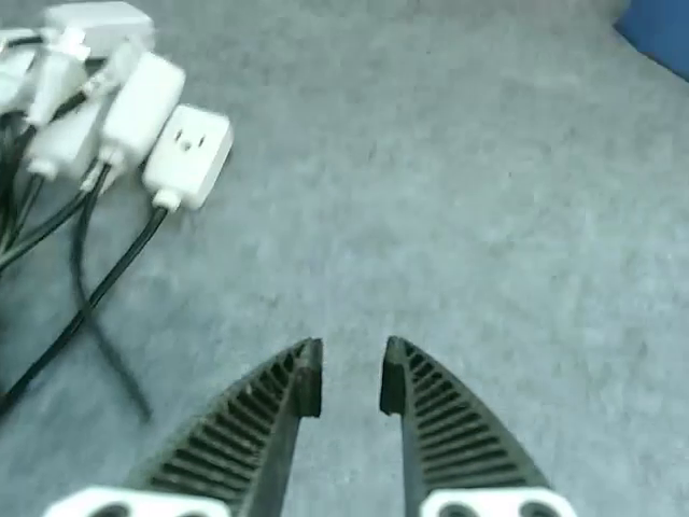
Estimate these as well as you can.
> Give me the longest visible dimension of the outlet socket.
4.4 cm.
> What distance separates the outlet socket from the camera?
22.9 cm.
